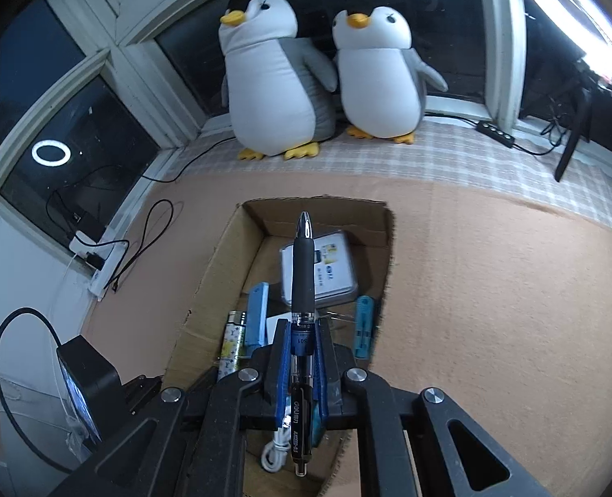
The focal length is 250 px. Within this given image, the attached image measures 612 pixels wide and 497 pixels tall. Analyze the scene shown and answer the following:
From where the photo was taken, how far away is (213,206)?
38.9 centimetres

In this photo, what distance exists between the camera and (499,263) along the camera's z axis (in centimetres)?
20.5

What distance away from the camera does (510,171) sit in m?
0.253

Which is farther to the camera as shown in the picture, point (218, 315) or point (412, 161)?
point (412, 161)

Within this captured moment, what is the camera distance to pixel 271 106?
0.325 m

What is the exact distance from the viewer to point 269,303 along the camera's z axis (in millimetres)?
250

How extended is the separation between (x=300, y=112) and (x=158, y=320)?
367mm

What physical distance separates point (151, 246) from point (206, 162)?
21.1cm

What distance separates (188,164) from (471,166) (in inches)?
21.93

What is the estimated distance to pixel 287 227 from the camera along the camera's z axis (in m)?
0.287

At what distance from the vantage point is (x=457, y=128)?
0.323 m

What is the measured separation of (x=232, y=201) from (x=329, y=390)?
354 millimetres

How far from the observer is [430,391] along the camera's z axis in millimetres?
63

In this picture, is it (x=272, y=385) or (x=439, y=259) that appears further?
(x=439, y=259)

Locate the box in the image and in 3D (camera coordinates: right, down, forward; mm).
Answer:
[219,264], at (-90, 16, 252)

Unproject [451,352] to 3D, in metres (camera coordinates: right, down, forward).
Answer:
(0.132, 0.091, 0.184)

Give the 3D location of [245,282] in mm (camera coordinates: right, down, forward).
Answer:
(-70, 39, 284)

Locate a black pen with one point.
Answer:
(303, 264)

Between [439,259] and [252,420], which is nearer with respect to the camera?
[252,420]
